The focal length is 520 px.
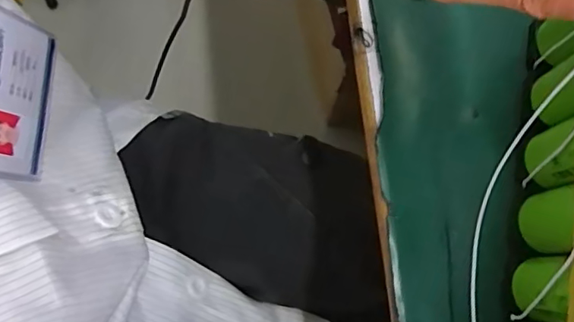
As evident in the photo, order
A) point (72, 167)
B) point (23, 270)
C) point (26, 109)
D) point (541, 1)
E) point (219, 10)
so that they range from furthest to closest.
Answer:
1. point (219, 10)
2. point (72, 167)
3. point (26, 109)
4. point (23, 270)
5. point (541, 1)

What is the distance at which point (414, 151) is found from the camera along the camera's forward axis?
0.283m

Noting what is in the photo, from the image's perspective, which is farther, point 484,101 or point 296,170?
point 296,170

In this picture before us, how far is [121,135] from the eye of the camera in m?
0.431

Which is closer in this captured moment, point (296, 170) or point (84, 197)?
point (84, 197)

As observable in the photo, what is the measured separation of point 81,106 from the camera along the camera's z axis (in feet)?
1.262

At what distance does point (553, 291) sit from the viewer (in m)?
0.226

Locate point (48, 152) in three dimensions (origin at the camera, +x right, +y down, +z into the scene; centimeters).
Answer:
(-15.9, -0.6, 34.7)

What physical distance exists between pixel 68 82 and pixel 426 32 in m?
0.250

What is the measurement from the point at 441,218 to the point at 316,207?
0.464ft

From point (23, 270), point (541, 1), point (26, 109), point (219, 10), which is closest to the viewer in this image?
point (541, 1)

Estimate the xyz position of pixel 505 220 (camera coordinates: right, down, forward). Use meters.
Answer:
(0.117, 0.032, 0.277)

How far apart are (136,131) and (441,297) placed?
0.929 ft

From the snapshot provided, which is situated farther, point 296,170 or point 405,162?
point 296,170

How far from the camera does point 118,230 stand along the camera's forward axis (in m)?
0.355

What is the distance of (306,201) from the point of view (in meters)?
0.407

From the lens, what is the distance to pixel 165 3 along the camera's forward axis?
112.1cm

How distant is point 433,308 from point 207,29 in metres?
1.032

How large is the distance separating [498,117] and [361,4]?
0.102 meters

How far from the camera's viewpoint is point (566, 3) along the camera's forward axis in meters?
0.172

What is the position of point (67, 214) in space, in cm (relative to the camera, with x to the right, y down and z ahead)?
(-14.1, 3.4, 33.5)

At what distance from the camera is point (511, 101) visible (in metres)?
0.293

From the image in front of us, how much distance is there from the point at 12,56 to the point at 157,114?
0.153 metres
